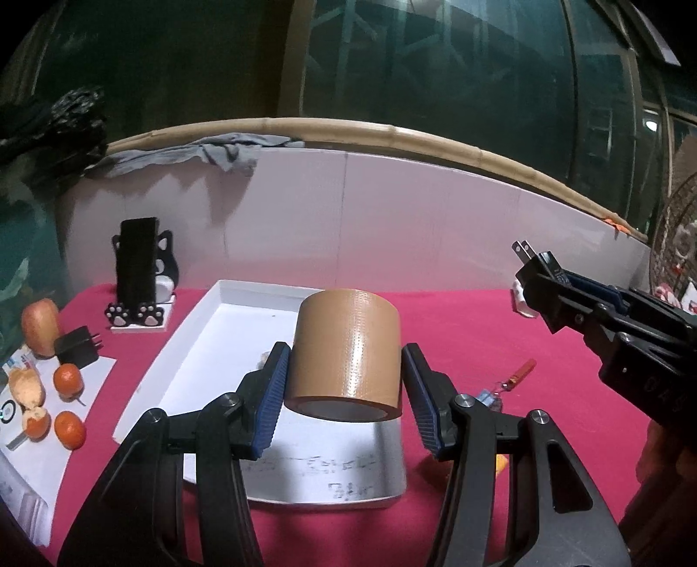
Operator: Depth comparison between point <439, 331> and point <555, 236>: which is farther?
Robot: point <555, 236>
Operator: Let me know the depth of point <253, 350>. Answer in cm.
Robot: 33.5
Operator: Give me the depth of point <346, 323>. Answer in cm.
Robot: 10.5
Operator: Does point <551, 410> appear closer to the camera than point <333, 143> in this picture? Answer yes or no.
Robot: yes
